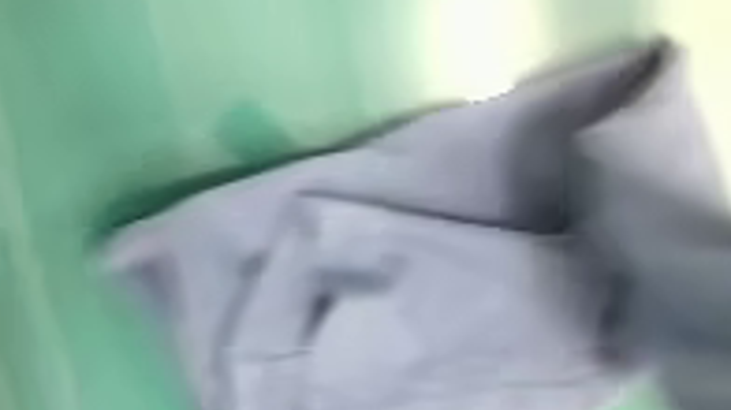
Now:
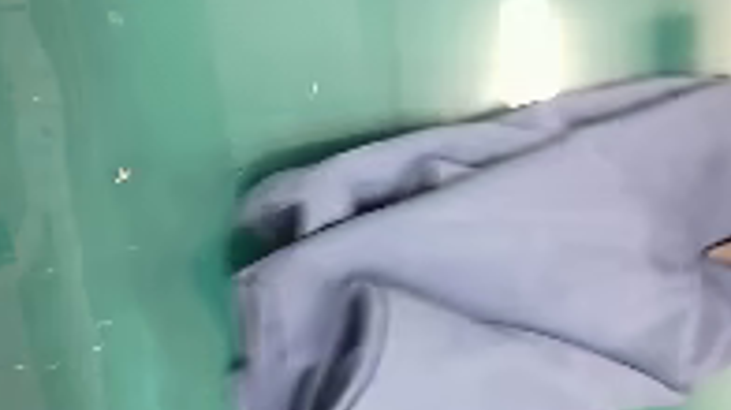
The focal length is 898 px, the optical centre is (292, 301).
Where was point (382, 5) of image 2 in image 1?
[235, 29]
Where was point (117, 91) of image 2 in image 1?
out of view
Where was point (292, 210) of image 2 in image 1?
[148, 261]
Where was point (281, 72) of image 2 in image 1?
[127, 111]
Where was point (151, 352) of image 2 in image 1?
out of view
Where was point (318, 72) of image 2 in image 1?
[170, 107]
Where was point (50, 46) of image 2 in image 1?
out of view
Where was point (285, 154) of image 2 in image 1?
[141, 198]
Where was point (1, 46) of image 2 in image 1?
out of view
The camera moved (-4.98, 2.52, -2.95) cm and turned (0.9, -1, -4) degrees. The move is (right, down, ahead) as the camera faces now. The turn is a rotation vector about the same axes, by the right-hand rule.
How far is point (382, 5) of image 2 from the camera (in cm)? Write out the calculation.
Match in image 1: (235, 29)
Lens distortion: small
Corrected for the turn = (235, 29) rotated by (-0.9, 1, 4) degrees = (269, 42)
Shift in x = 269 − 382 = -113 px
Pixels from centre = 269 − 292 = -23 px
Depth = (focal length × move right − pixels from centre × move ahead) ÷ shift = (898 × (-4.98) − (-23) × (-2.95)) ÷ (-113) = (-4472.04 − 67.85) ÷ (-113) = -4539.89 ÷ (-113) = 40.2 cm
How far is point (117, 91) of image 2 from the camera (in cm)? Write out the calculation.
Match in image 1: out of view, so can't triangulate
Depth by eye ≈ 37.0 cm
